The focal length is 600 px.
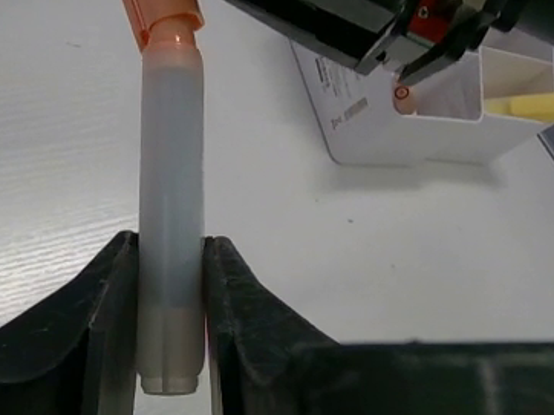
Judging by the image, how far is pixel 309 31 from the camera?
165 mm

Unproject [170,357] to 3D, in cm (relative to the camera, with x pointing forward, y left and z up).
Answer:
(11.8, 2.1, -3.0)

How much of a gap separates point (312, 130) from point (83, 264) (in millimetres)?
220

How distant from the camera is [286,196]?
1.391 ft

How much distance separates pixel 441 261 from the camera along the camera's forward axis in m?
0.480

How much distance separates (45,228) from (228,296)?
9.65 inches

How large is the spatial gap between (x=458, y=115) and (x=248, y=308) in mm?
416

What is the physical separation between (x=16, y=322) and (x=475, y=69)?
444 millimetres

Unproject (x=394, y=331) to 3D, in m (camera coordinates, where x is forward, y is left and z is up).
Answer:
(0.420, -0.077, -0.083)

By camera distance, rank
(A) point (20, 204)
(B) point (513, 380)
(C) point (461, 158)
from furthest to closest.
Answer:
(C) point (461, 158), (A) point (20, 204), (B) point (513, 380)

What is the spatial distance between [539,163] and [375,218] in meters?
0.253

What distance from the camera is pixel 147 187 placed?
13.1 cm

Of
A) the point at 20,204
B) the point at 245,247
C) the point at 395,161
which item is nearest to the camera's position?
the point at 20,204

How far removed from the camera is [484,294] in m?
0.489

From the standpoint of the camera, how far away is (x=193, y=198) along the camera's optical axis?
13.2 centimetres

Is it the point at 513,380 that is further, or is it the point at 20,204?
the point at 20,204

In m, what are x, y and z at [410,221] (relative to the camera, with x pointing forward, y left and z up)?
(0.483, -0.102, -0.010)

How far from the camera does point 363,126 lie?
0.436 metres

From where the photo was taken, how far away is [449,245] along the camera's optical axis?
493mm

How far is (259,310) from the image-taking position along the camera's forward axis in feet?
0.314

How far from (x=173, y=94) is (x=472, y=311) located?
39.2cm

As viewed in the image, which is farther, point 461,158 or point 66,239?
point 461,158

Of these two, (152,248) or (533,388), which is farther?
(152,248)
